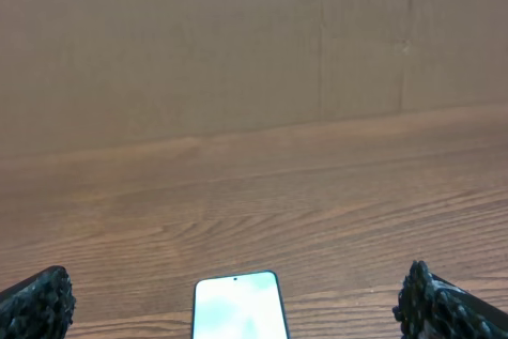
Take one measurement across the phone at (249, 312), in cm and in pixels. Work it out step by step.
True span ~ 7.5 cm
Opposite edges: (194, 312), (283, 312)
Apparent span = 283 - 194 = 89 px
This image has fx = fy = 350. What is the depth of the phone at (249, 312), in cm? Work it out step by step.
Distance = focal length * true span / apparent span = 350 * 7.5 / 89 = 29.5 cm
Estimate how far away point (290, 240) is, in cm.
36.6
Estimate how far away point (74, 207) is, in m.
0.461
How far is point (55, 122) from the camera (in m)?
0.606
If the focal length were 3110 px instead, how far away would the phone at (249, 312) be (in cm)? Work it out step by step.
Distance = focal length * true span / apparent span = 3110 * 7.5 / 89 = 262.1 cm
